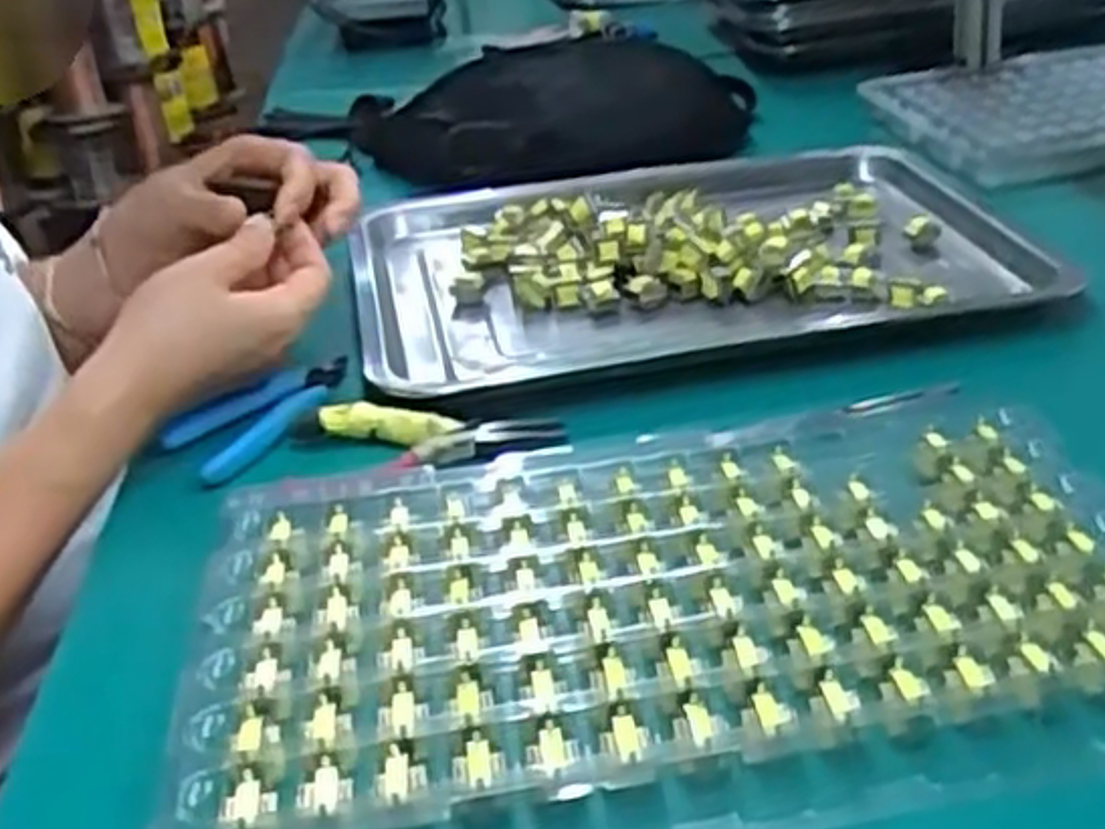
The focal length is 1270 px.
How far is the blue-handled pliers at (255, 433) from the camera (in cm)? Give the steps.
Edge pixels: (178, 451), (341, 356)
Actual span across the line of sight ≈ 9.1 cm
Span in pixels = √((341 - 178)² + (451 - 356)²) = 189 px
Distance = focal length · actual span / span in pixels = 1270 · 9.1 / 189 = 61.1 cm
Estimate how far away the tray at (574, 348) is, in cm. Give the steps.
Edge pixels: (362, 376), (1080, 274)
Actual span across the line of sight ≈ 43.7 cm
Span in pixels = √((1080 - 362)² + (376 - 274)²) = 725 px
Distance = focal length · actual span / span in pixels = 1270 · 43.7 / 725 = 76.6 cm
